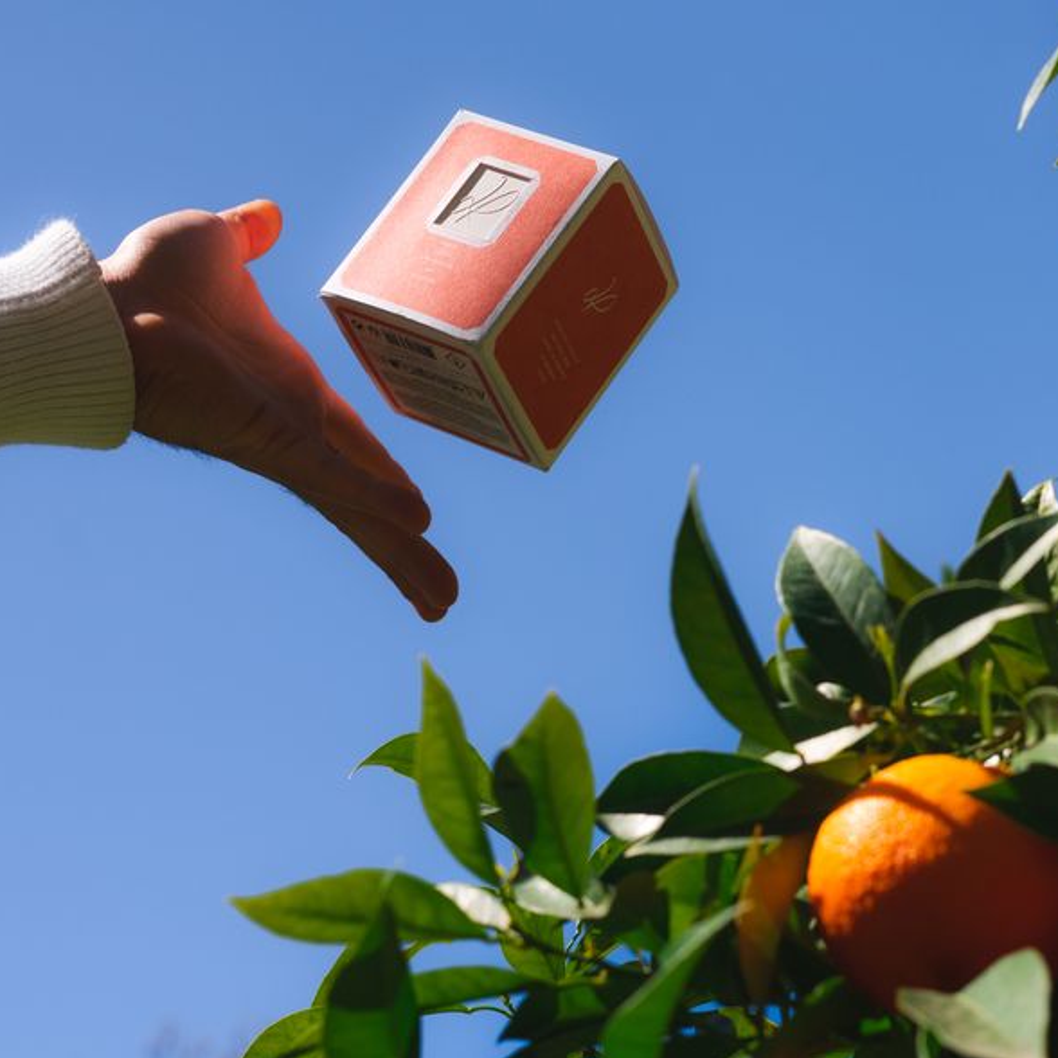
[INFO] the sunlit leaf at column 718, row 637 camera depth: 0.820m
